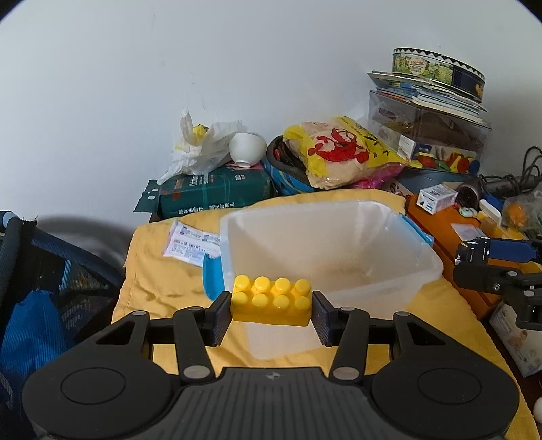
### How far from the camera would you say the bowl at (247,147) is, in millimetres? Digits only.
590

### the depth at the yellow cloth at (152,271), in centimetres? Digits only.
42.9

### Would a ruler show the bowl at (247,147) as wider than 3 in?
yes

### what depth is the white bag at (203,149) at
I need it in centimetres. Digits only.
54.1

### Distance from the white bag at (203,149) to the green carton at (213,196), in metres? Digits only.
0.114

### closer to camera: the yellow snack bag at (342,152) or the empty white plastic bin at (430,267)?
empty white plastic bin

